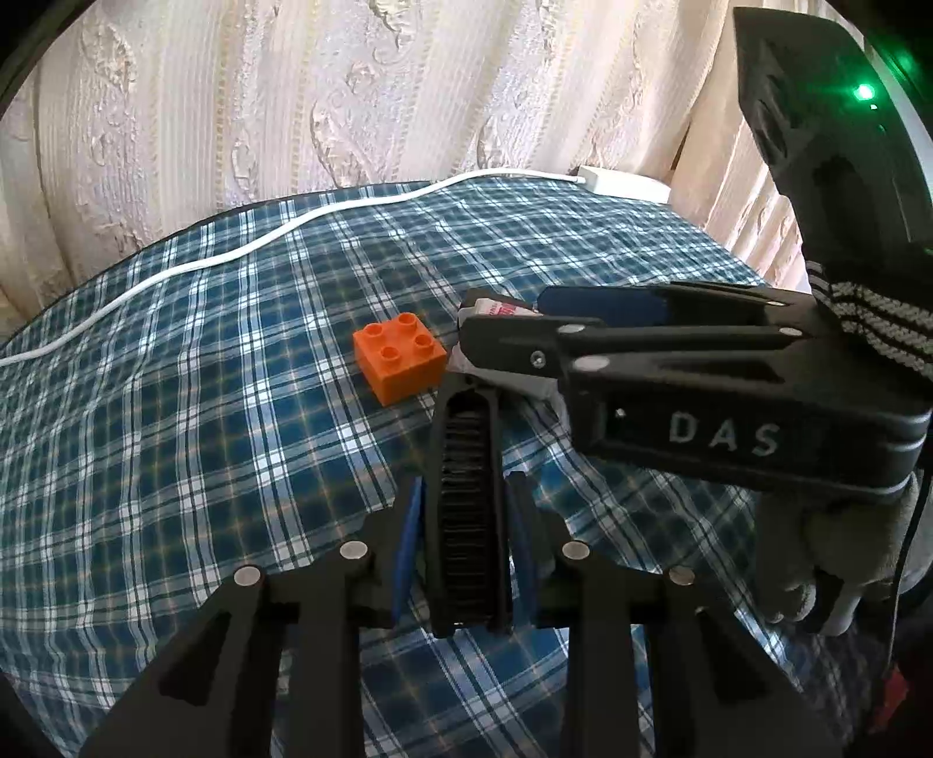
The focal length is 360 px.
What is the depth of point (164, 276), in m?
0.195
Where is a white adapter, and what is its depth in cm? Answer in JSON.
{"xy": [624, 181], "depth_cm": 39.4}
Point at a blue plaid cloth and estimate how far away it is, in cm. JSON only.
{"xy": [175, 438], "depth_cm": 12.3}
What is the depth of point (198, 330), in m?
0.166
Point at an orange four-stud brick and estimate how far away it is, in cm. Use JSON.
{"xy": [400, 356], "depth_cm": 14.3}
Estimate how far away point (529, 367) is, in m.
0.108
